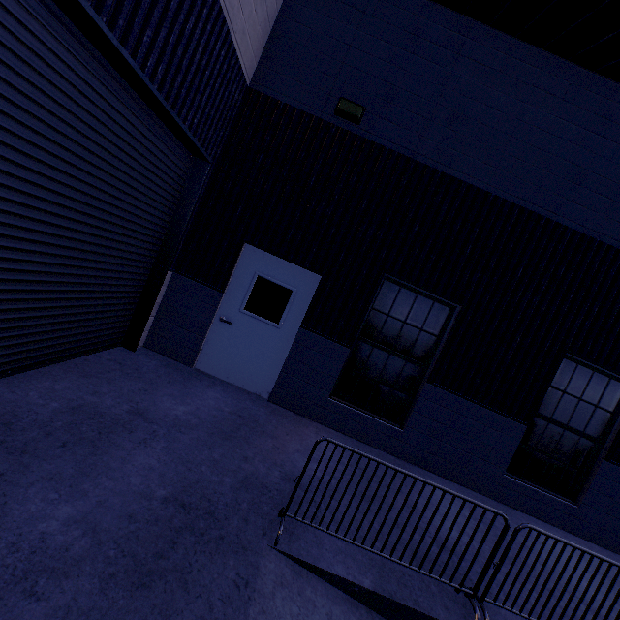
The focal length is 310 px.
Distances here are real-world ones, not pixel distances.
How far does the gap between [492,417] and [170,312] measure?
616 cm

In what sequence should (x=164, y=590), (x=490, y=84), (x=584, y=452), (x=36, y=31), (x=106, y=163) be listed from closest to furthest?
1. (x=164, y=590)
2. (x=36, y=31)
3. (x=106, y=163)
4. (x=490, y=84)
5. (x=584, y=452)

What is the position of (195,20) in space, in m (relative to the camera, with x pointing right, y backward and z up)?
(-1.33, -3.58, 3.34)

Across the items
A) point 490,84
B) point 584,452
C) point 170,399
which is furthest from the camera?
point 584,452

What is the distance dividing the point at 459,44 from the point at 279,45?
3.09 meters

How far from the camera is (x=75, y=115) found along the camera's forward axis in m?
2.89

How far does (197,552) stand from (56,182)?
3.53 m

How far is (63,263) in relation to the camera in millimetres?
3473

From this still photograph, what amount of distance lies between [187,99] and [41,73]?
183cm

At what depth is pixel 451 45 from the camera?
17.4ft

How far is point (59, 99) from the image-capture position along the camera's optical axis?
106 inches

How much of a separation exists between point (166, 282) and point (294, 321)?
239 centimetres

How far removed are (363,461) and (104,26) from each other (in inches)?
234

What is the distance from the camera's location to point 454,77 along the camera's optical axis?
5.33 metres

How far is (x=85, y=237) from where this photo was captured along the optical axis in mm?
3619

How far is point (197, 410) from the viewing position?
4.37m

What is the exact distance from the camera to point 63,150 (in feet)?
9.61

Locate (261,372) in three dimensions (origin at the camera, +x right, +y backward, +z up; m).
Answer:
(-0.91, -5.77, -1.16)

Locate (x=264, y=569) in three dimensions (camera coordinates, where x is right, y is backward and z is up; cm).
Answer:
(-36, -248, -208)

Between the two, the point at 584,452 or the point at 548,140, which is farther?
the point at 584,452

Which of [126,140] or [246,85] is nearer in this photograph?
[126,140]

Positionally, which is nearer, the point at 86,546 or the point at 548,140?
the point at 86,546

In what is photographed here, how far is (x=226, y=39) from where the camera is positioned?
14.0ft
